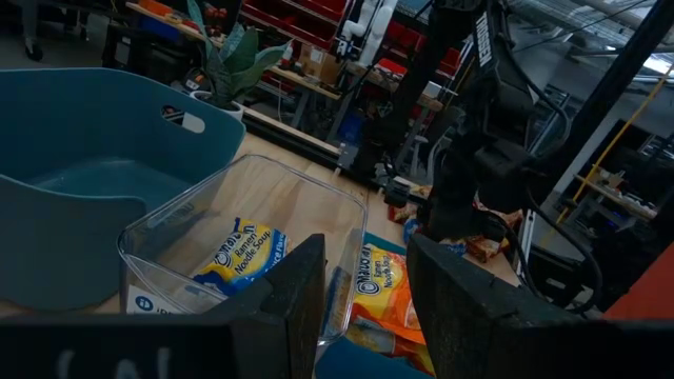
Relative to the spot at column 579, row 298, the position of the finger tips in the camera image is higher.
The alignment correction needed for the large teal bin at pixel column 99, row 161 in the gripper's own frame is 312 mm left and 52 mm down.
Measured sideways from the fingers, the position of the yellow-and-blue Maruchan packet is 96 mm left.
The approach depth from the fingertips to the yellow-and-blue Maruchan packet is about 204 mm.
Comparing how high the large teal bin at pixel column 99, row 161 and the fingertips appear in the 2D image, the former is higher.
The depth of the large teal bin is 424 mm.
